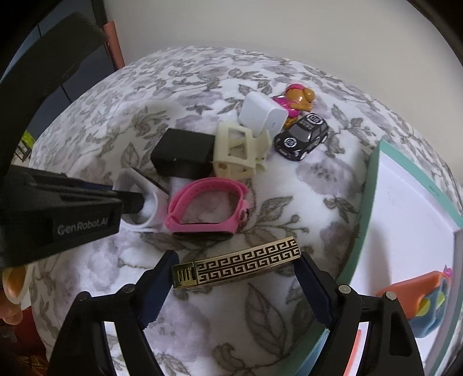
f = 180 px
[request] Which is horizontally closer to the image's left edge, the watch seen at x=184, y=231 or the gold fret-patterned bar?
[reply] the watch
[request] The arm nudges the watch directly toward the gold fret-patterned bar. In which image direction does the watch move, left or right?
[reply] right
